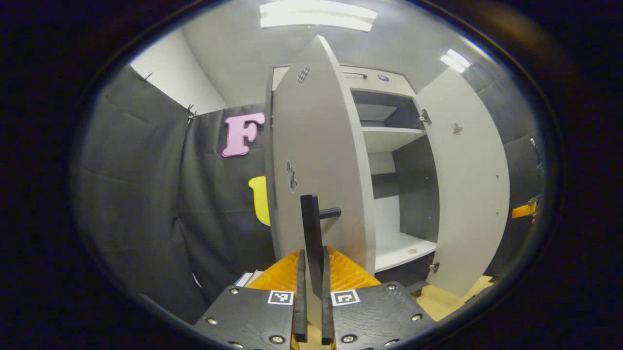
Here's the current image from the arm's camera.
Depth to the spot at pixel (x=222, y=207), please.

80.3 centimeters

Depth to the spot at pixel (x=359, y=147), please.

11.6 centimeters

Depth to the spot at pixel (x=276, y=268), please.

9.2 centimeters

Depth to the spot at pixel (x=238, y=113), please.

92.5 centimeters

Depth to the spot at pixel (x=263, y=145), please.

90.9 centimeters

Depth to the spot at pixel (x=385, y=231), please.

64.4 centimeters

